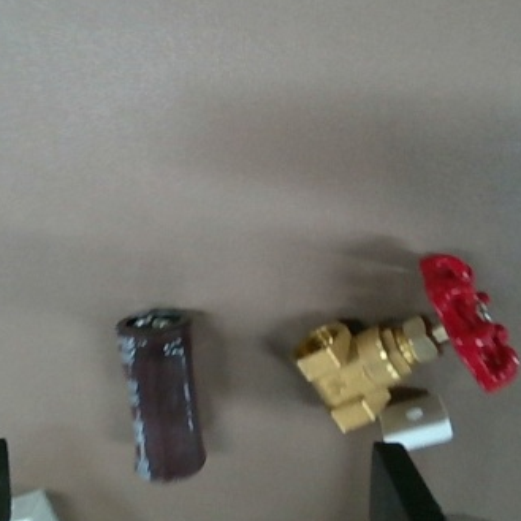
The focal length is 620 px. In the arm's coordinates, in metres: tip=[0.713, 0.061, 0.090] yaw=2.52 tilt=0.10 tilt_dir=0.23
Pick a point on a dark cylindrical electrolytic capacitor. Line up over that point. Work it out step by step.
Dark cylindrical electrolytic capacitor: pixel (163, 395)
Where the gripper would land: (217, 357)
Offset right in the image ≈ -0.019 m
Offset up in the image ≈ -0.005 m
Image right, in the arm's axes = (cos(yaw), sin(yaw)) = (cos(2.52), sin(2.52)) = (-0.813, 0.582)
Image up, in the arm's axes = (-sin(yaw), cos(yaw)) = (-0.582, -0.813)
Move = offset right × image right + offset up × image up = -0.019 × (-0.813, 0.582) + (-0.005) × (-0.582, -0.813) = (0.018, -0.007) m
New position = tip + move = (0.713, 0.061) + (0.018, -0.007) = (0.731, 0.054) m
Length of the move = √(0.018² + (-0.007)²) = 0.019 m
Lined up already (within 0.02 m)? 0.019 < 0.02, so yes
